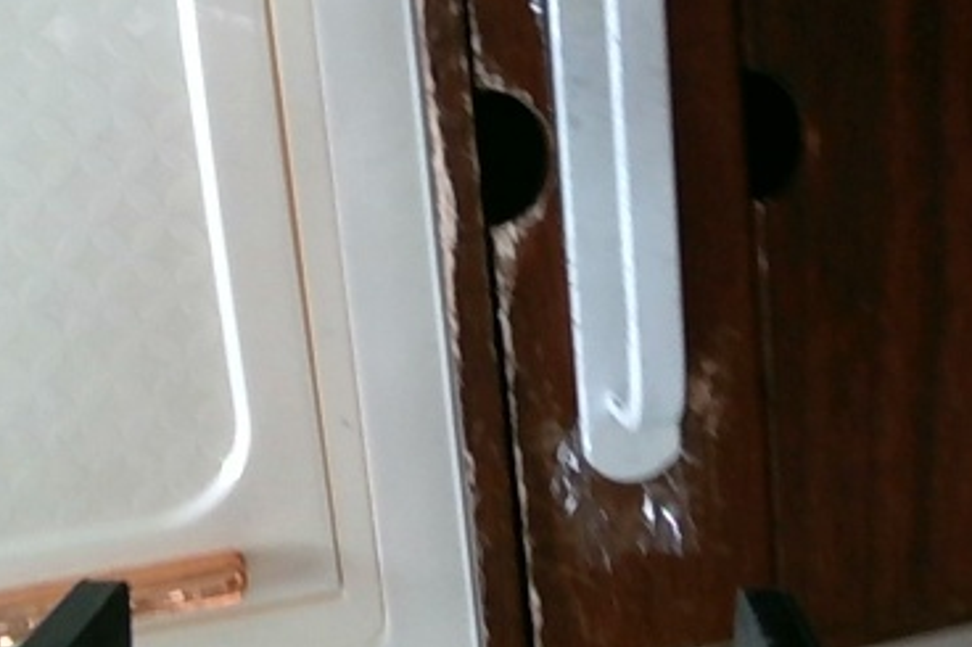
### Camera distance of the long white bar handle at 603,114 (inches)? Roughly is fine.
11 inches

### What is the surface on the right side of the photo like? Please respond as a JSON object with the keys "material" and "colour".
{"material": "wood or wood-effect", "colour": "dark reddish brown"}

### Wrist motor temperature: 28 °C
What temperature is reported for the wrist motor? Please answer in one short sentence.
The wrist motor temperature is reported as 28 °C.

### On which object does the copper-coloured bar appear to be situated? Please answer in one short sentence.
The copper-coloured bar is on the cream panel.

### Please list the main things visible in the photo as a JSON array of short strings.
["long white bar", "cream panel", "copper-coloured bar", "dark brown wooden panels", "dark round holes", "dark gripper fingers"]

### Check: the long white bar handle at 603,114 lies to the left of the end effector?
no

